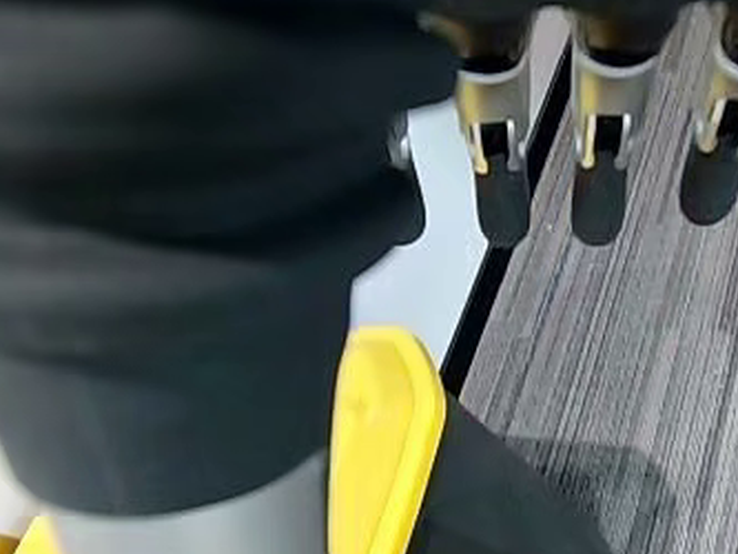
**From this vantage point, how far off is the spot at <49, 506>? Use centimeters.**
6.3 centimeters.

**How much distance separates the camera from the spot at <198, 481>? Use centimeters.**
6.1 centimeters.

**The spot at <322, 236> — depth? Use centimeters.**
6.3 centimeters.

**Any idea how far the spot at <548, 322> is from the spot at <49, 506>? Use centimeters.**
86.6 centimeters.

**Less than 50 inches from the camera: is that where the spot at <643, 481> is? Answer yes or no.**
Yes.

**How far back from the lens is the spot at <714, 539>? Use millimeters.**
613 millimeters.

